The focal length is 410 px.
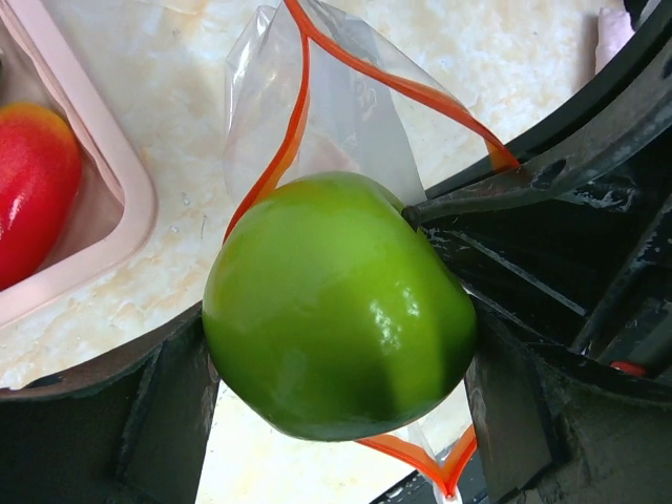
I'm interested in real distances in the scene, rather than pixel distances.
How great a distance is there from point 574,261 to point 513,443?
5.2cm

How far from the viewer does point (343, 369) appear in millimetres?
98

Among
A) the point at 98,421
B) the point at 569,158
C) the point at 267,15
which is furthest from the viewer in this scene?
the point at 267,15

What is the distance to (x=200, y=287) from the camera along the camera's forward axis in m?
0.33

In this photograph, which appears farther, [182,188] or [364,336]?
[182,188]

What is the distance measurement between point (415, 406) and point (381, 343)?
0.02m

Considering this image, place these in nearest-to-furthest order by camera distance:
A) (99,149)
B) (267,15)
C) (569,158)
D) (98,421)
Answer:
(98,421) < (569,158) < (99,149) < (267,15)

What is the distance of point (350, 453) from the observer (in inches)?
14.41

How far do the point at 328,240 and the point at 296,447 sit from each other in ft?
0.99

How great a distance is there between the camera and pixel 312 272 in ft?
0.32

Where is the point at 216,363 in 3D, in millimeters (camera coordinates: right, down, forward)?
(-34, 31, 112)

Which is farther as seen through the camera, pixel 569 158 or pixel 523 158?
pixel 523 158

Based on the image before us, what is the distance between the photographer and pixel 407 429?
0.39 metres

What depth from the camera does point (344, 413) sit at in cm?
10.1

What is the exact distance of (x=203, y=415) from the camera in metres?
0.12

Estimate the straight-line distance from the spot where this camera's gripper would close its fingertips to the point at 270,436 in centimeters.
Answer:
24.1

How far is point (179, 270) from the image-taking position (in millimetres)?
319

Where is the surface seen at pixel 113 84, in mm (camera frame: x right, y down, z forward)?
(-172, -127, 307)

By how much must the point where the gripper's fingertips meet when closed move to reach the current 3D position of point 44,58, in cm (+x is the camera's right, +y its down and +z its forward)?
(-12.4, -10.0, 2.0)

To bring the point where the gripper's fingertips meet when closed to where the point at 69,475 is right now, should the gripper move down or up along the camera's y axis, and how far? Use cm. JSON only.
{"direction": "down", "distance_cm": 1.7}

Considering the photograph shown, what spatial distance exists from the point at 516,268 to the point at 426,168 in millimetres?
294

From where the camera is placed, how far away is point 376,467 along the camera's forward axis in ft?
1.23

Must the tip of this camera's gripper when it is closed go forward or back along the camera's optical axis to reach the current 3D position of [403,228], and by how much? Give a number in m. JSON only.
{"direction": "back", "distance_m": 0.041}

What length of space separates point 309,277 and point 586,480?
0.07m

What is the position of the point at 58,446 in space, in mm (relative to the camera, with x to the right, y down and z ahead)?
(-42, 29, 60)

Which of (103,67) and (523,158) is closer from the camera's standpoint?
(523,158)

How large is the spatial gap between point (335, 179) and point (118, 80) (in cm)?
27.9
